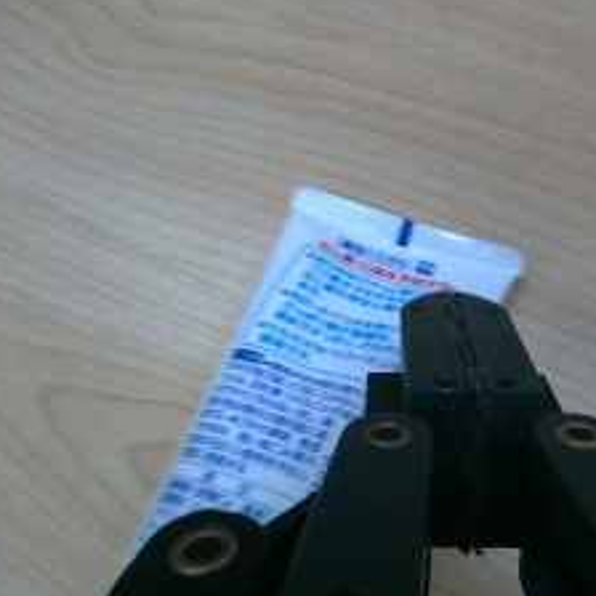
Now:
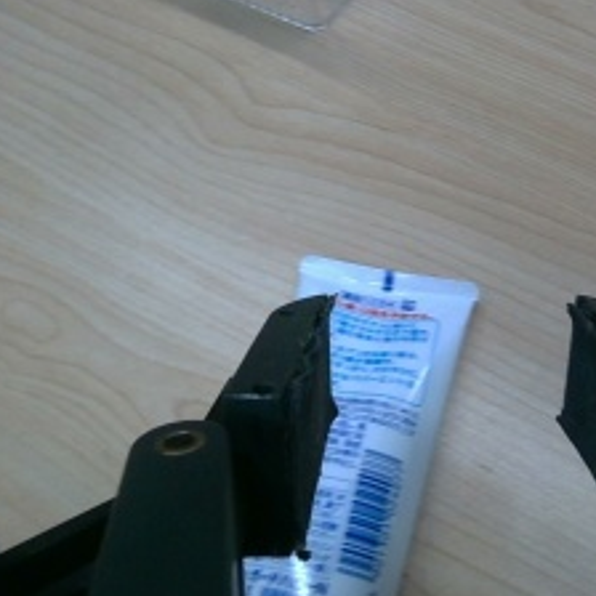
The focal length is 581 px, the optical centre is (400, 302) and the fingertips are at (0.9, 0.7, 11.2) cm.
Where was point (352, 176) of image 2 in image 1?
[274, 95]
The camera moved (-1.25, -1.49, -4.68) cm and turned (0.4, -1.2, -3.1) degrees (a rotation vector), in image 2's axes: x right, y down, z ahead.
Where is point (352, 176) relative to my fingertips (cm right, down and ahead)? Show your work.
Same point in image 1: (274, 95)
Lens distortion: small
Without the rotation = (274, 95) rotated by (-0.4, 1.2, 3.1) degrees = (298, 94)
Shift in y = 94 - 176 = -82 px
Pixels from centre = 94 - 302 = -208 px
Depth = (focal length * move down - pixels from centre * move ahead) / shift = (581 * (-1.49) - (-208) * (-4.68)) / (-82) = (-865.69 - 973.44) / (-82) = -1839.13 / (-82) = 22.4 cm
Right of the camera = (x - centre x) * depth / focal length = (352 - 400) * 22.4 / 581 = -1.9 cm
Down from the camera = (y - centre y) * depth / focal length = (176 - 302) * 22.4 / 581 = -4.9 cm
Offset = (right, down, depth) - fingertips = (-1.9, -4.9, 22.4) - (0.9, 0.7, 11.2) = (-2.8, -5.6, 11.2) cm
Would closing now pinch that exact spot? no
